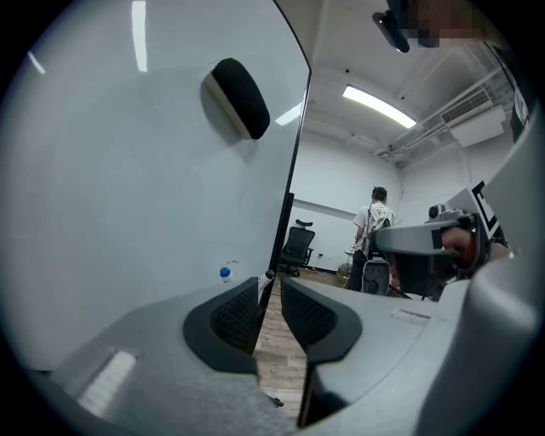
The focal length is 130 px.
Input: Work out how far the cap @ <224, 274> is from the camera's viewpoint. Use m. Tell me briefly.
Output: 0.19 m.
Input: What depth does the camera see the spot at pixel <351, 225> at in m? Tell me briefly.
Output: Looks like 2.69 m.
Input: Find the distance between the spot at pixel <254, 174> and the camera. Use m. Tell me briefly.
Output: Estimated at 0.24 m.
Input: Has the spot at pixel <354, 279> got more than 2 m of space between it and the camera? True or false?
Output: False
Input: Farther one, the spot at pixel <205, 248> or the spot at pixel <324, 279>? Tell me briefly.
Output: The spot at pixel <324, 279>, by depth.
Input: i need the depth for the spot at pixel <312, 179>
Use m. Answer in a sentence.
Output: The camera is 2.73 m from the spot at pixel <312, 179>.
